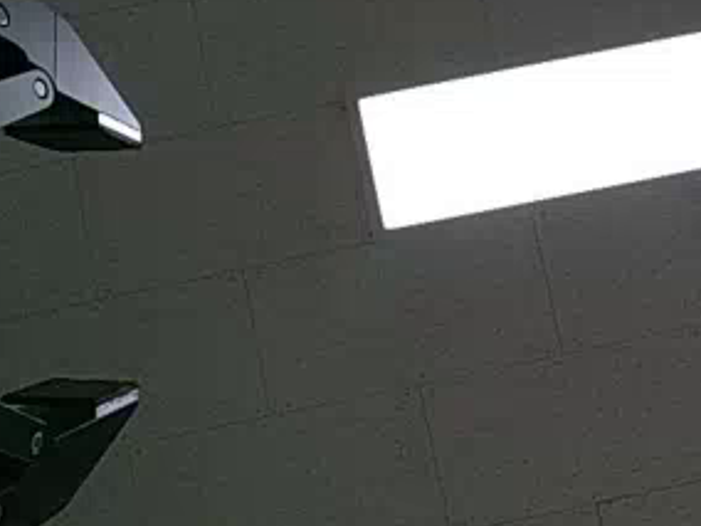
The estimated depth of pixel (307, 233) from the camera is 1.08 meters.
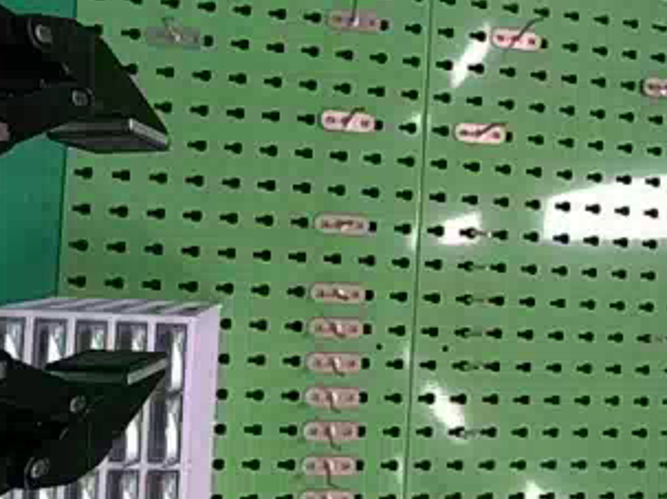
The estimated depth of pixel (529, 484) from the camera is 0.70 meters.
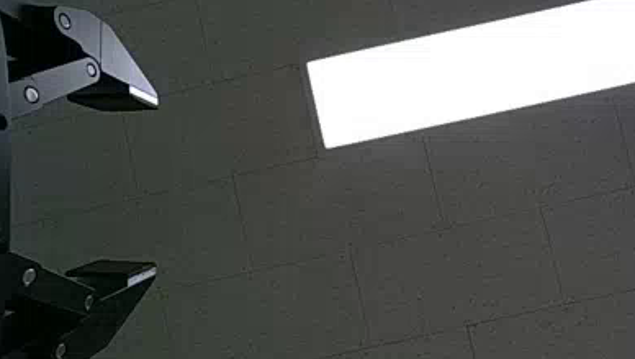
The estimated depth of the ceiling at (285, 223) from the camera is 1.07 meters.
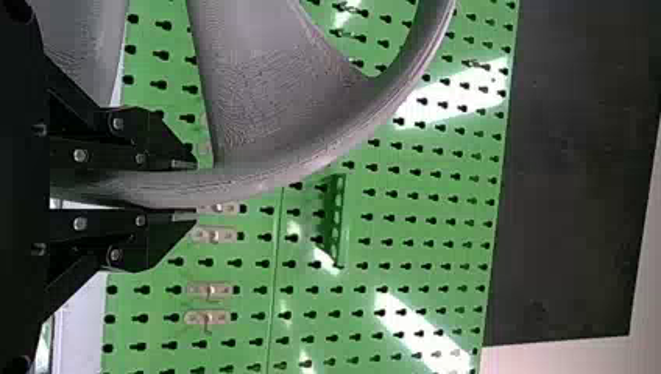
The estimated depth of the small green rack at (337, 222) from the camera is 0.61 meters.
